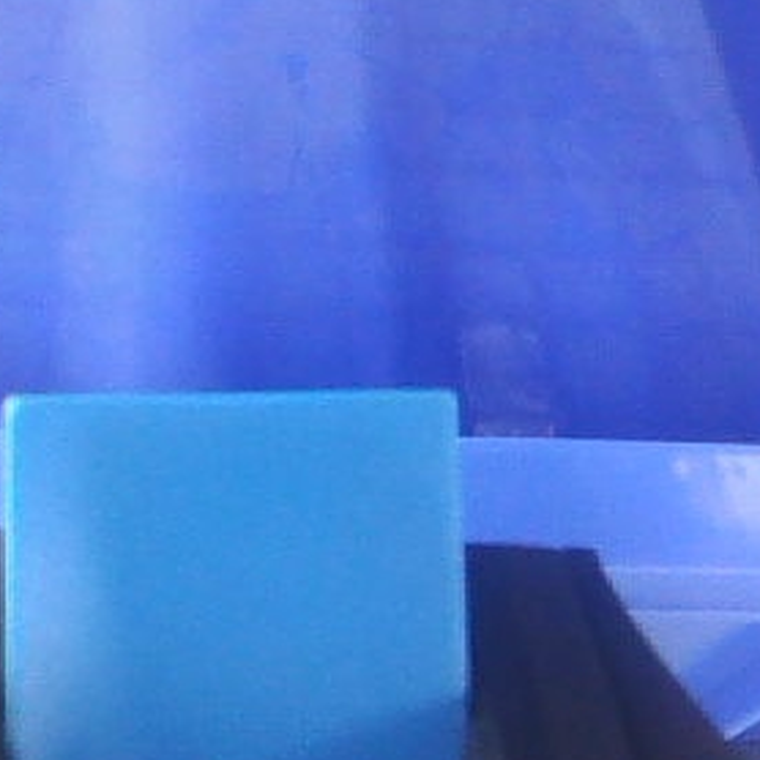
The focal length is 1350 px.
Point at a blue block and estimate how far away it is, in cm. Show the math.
Location: (236, 570)
Edge pixels: (5, 633), (464, 626)
Span in pixels = sqrt((464 - 5)^2 + (633 - 626)^2) = 459 px
True span: about 3.4 cm
Depth = focal length * true span / span in pixels = 1350 * 3.4 / 459 = 10.0 cm
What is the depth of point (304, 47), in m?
0.48
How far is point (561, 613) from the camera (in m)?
0.10
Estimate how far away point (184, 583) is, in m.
0.10
